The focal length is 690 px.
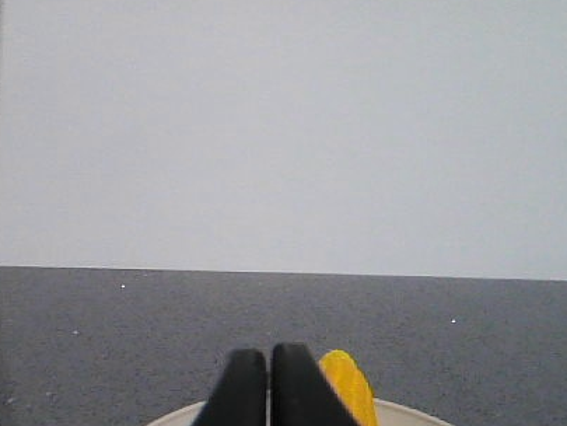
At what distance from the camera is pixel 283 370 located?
0.344 ft

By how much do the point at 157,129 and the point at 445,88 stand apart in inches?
10.72

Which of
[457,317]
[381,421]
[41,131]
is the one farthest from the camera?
[41,131]

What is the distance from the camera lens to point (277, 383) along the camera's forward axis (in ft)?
0.330

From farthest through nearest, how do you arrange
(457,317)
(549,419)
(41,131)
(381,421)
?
(41,131), (457,317), (549,419), (381,421)

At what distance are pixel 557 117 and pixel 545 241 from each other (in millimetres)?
122

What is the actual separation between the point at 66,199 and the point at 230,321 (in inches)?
8.65

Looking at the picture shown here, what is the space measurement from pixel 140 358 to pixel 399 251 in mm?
304

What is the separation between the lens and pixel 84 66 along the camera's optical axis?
0.625 metres

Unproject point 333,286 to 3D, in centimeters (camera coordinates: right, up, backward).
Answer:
(4.6, -6.9, -63.7)

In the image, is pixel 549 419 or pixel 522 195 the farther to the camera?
pixel 522 195

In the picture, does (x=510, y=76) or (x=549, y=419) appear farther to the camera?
(x=510, y=76)

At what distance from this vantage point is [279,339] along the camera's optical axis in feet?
1.695

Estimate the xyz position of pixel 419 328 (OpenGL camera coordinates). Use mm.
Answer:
(108, -93, -552)

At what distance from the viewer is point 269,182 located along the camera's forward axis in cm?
66.1

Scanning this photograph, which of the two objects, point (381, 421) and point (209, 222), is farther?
point (209, 222)

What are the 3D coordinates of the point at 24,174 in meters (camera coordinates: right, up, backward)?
(-0.245, 0.036, -0.645)

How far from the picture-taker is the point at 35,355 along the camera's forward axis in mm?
476

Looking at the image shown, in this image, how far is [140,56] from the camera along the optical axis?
626 mm

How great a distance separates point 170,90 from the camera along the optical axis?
0.634 m

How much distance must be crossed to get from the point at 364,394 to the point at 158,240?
1.217ft

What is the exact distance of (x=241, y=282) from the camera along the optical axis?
635 mm

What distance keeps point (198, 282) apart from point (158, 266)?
5.9 cm
